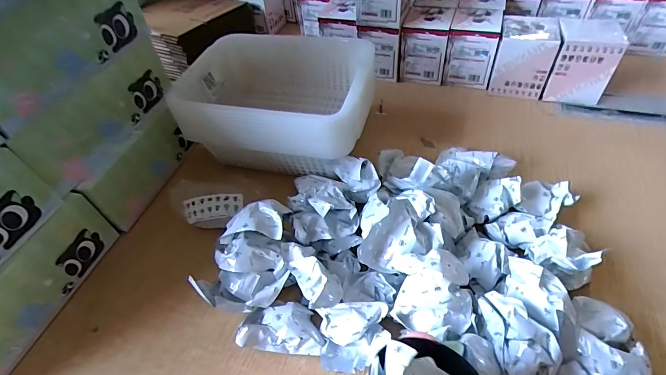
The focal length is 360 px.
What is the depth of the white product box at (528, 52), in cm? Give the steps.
Endpoints: (535, 16), (517, 97)
True size: about 14.6 cm
Size in pixels = sqrt((535 - 517)^2 + (97 - 16)^2) = 83 px
Depth = focal length * true size / size in pixels = 360 * 14.6 / 83 = 63.3 cm
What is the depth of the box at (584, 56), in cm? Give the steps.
Endpoints: (596, 19), (577, 104)
True size: about 14.6 cm
Size in pixels = sqrt((596 - 577)^2 + (104 - 19)^2) = 87 px
Depth = focal length * true size / size in pixels = 360 * 14.6 / 87 = 60.4 cm
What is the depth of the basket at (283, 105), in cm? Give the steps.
Endpoints: (165, 98), (370, 109)
True size: about 31.5 cm
Size in pixels = sqrt((370 - 165)^2 + (109 - 98)^2) = 205 px
Depth = focal length * true size / size in pixels = 360 * 31.5 / 205 = 55.3 cm
